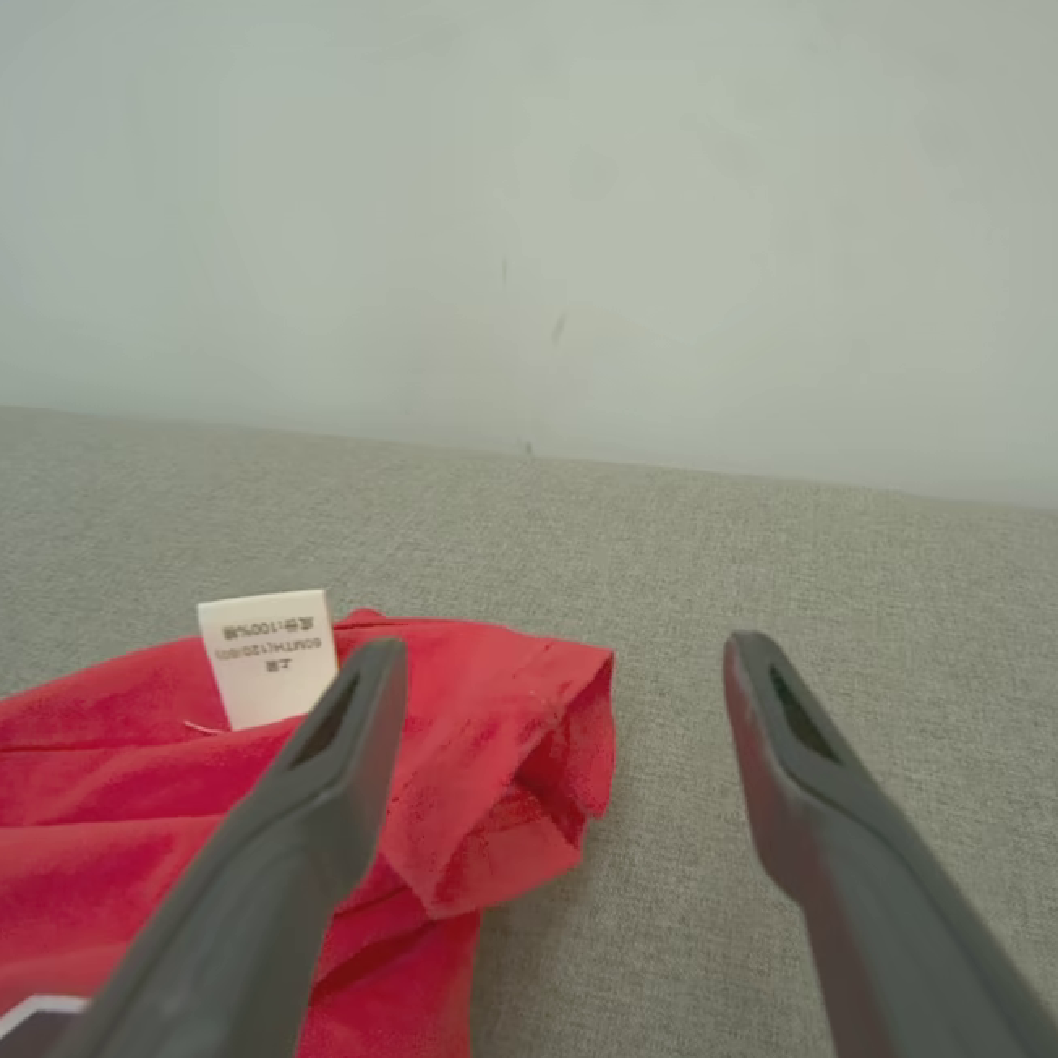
> Can the hand, opened 6.1cm, get around the white care label located at 264,631?
Yes.
> For this image, determine the depth of the white care label located at 264,631. (in centimetres) Leave out the unit.
16.3
